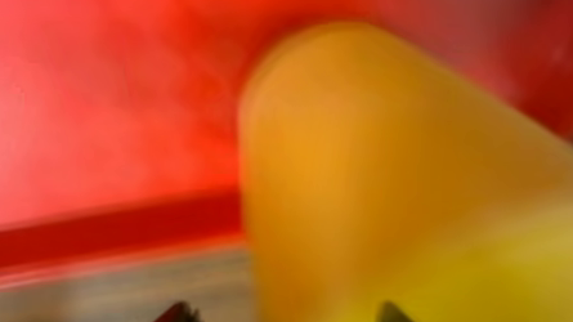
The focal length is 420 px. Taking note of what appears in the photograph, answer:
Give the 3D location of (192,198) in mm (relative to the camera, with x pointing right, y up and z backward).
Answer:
(-34, -14, -152)

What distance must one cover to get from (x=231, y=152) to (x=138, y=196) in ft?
0.119

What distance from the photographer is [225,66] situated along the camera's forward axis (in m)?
0.121

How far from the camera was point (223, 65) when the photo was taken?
0.397 feet

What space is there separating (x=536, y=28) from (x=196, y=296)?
6.88 inches

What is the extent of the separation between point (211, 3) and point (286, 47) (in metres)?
0.024

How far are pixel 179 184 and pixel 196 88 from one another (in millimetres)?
39

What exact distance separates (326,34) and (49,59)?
2.91 inches

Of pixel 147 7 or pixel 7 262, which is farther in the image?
pixel 7 262

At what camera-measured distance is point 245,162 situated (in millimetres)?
136

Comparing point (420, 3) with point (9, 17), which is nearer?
point (9, 17)

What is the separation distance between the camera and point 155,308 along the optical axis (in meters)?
0.194

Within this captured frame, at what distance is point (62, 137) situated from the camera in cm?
12.3

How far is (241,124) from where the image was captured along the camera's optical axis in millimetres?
133

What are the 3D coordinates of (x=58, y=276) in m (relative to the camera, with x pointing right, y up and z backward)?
(-0.091, -0.046, -0.165)

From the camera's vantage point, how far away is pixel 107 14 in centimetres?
10.5

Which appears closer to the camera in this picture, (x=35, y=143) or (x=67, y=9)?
(x=67, y=9)

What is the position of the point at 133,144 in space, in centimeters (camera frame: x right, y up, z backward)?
(-4.8, 0.5, -13.1)

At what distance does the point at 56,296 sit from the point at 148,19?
0.129 m

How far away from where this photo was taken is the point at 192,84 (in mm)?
123

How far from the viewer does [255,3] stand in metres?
0.112
